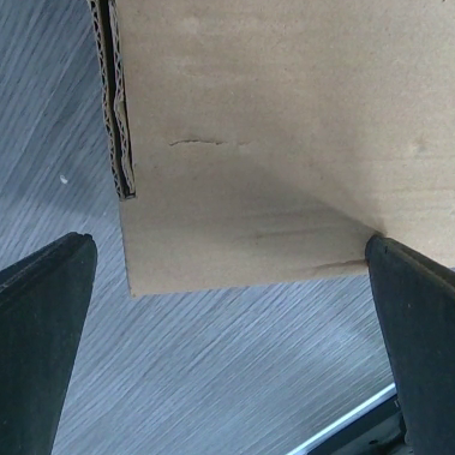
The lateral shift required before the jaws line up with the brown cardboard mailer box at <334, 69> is 1.0 inches right.
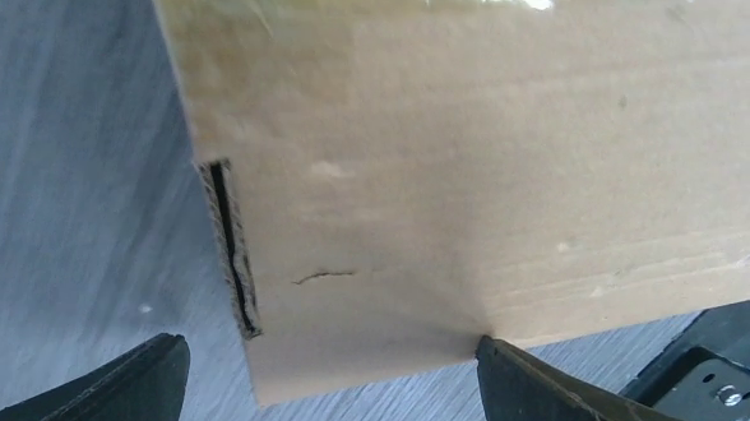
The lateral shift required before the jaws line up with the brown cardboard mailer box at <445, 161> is 1.0 inches right.
